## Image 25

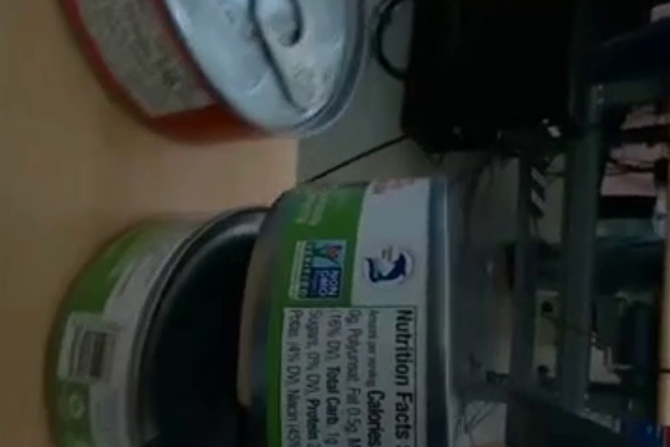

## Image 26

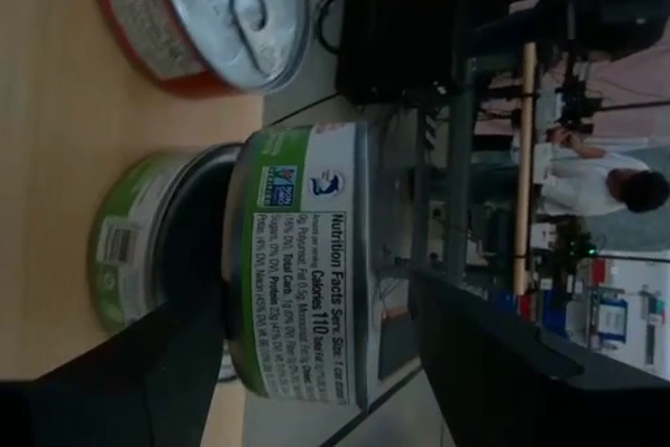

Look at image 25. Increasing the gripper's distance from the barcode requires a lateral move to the right.
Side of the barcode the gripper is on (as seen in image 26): right
